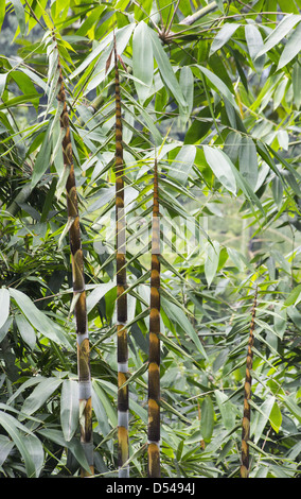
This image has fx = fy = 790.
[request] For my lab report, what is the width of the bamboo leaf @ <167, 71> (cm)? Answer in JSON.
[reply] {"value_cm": 4}
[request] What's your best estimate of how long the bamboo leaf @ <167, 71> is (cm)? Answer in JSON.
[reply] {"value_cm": 32}
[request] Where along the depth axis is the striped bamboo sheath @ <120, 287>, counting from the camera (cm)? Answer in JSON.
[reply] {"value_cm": 230}
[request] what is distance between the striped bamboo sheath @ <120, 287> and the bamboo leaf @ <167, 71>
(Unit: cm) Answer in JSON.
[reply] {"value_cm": 83}
